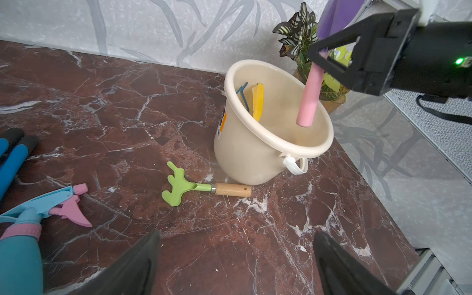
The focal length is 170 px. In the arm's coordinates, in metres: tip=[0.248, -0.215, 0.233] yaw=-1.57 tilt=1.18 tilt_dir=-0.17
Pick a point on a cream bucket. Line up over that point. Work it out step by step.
Cream bucket: at (242, 158)
Where the gripper would land: (179, 271)
Offset right in the image ~ 0.067 m
Offset up in the image ~ 0.154 m
Image right, in the arm's axes = (cos(yaw), sin(yaw)) = (cos(-1.57), sin(-1.57)) = (0.001, -1.000)
Image up, in the arm's axes = (-sin(yaw), cos(yaw)) = (1.000, 0.001)
Move = offset right * image right + offset up * image up = 0.067 * (0.001, -1.000) + 0.154 * (1.000, 0.001) = (0.154, -0.067) m
Target = tip + move = (0.248, -0.215) + (0.154, -0.067) = (0.402, -0.282) m
Distance to move = sqrt(0.154**2 + (-0.067)**2) = 0.168 m
Lined up before moving (within 0.02 m)? 0.168 >= 0.02, so no
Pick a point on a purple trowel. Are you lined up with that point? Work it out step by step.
Purple trowel: at (309, 99)
Where the gripper would land: (179, 271)
Offset right in the image ~ 0.123 m
Offset up in the image ~ 0.191 m
Image right, in the arm's axes = (cos(yaw), sin(yaw)) = (cos(-1.57), sin(-1.57)) = (0.001, -1.000)
Image up, in the arm's axes = (-sin(yaw), cos(yaw)) = (1.000, 0.001)
Move = offset right * image right + offset up * image up = 0.123 * (0.001, -1.000) + 0.191 * (1.000, 0.001) = (0.191, -0.123) m
Target = tip + move = (0.248, -0.215) + (0.191, -0.123) = (0.439, -0.338) m
Distance to move = sqrt(0.191**2 + (-0.123)**2) = 0.227 m
Lined up (within 0.02 m)? 0.227 >= 0.02, so no
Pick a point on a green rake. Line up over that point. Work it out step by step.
Green rake: at (184, 186)
Where the gripper would land: (179, 271)
Offset right in the image ~ -0.019 m (measured in the arm's xy plane; from this camera angle, the point appears right of the landing spot)
Offset up in the image ~ 0.125 m
Image right, in the arm's axes = (cos(yaw), sin(yaw)) = (cos(-1.57), sin(-1.57)) = (0.001, -1.000)
Image up, in the arm's axes = (-sin(yaw), cos(yaw)) = (1.000, 0.001)
Move = offset right * image right + offset up * image up = -0.019 * (0.001, -1.000) + 0.125 * (1.000, 0.001) = (0.125, 0.019) m
Target = tip + move = (0.248, -0.215) + (0.125, 0.019) = (0.373, -0.196) m
Distance to move = sqrt(0.125**2 + 0.019**2) = 0.126 m
Lined up before moving (within 0.02 m)? 0.126 >= 0.02, so no
